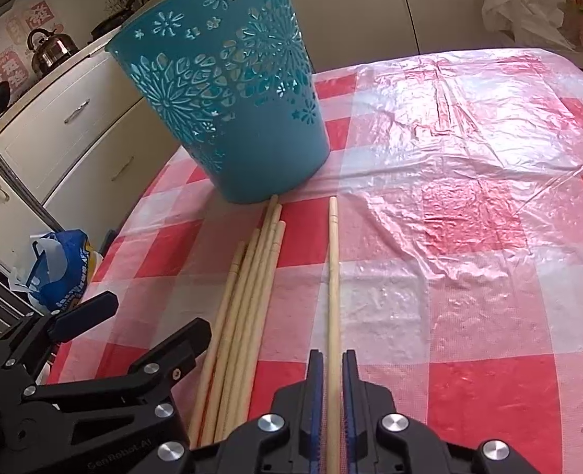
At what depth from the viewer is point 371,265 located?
0.532 feet

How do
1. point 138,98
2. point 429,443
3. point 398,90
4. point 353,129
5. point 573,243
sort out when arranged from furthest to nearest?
point 138,98
point 398,90
point 353,129
point 573,243
point 429,443

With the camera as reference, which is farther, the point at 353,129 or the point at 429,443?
the point at 353,129

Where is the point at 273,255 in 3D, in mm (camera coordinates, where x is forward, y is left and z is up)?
(193, 11, -11)

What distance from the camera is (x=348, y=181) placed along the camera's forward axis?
21.6cm

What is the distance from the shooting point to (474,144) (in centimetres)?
19.3

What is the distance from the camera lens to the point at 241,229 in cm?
22.8

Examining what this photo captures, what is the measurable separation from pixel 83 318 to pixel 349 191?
197 mm

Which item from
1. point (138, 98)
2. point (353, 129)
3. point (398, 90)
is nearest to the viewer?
point (353, 129)

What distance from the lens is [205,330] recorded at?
0.160 meters

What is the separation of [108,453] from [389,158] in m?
0.230

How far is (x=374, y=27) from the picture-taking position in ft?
2.734

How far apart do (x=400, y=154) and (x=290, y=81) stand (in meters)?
0.092

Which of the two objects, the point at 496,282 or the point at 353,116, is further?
the point at 353,116

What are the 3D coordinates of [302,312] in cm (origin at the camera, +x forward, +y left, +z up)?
(16.0, -0.5, -3.8)

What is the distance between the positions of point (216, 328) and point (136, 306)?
90 mm

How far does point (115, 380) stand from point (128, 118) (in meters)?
1.421

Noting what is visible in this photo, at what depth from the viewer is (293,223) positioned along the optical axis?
0.209 m

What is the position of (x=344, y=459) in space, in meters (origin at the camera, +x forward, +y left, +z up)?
(0.103, -0.019, -0.087)

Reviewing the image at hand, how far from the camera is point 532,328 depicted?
0.337ft

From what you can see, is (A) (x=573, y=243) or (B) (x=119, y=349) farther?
(B) (x=119, y=349)

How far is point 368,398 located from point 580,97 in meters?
0.317

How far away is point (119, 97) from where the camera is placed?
116.5cm
